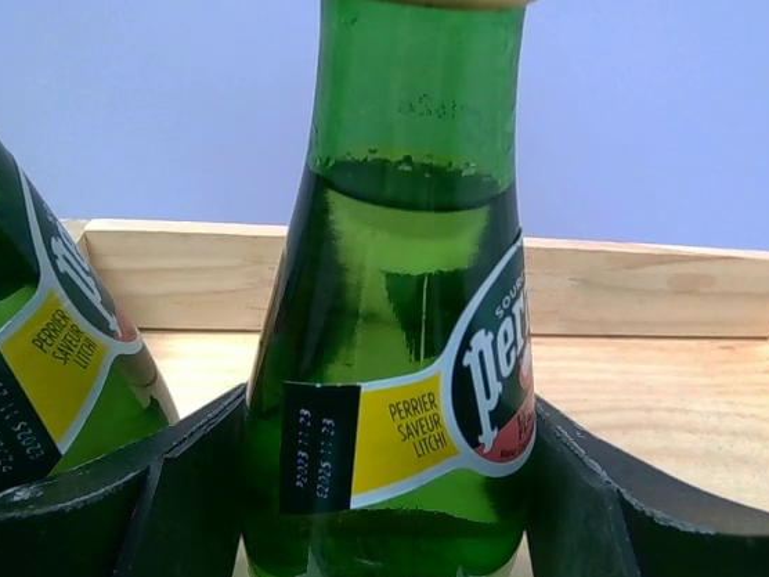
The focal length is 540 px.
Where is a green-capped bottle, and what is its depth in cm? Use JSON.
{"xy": [389, 439], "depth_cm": 8.9}
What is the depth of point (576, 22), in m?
0.36
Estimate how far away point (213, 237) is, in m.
0.25
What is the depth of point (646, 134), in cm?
41.8
